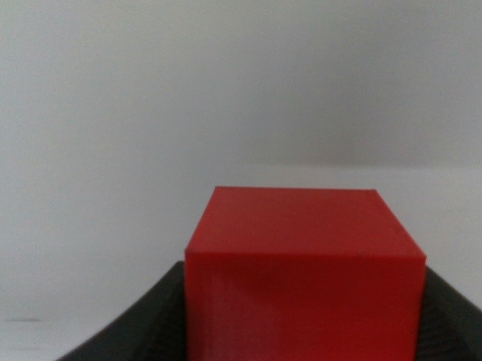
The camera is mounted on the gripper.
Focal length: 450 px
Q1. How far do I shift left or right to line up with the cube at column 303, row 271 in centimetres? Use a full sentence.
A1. The off-center distance of the cube at column 303, row 271 from the gripper centerline is 0.1cm to the right.

